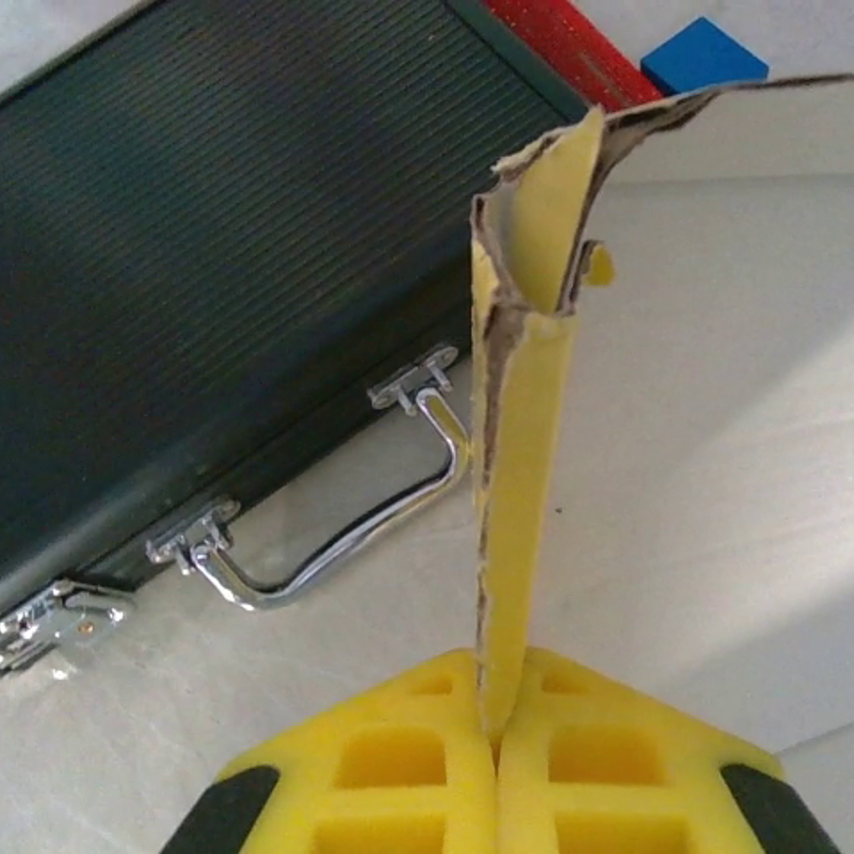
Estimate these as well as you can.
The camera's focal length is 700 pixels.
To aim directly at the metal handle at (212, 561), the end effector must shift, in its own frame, down.
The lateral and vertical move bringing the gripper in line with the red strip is 3 cm right and 9 cm up.
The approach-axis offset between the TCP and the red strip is 25 cm.
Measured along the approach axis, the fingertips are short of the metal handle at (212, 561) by 13 cm.
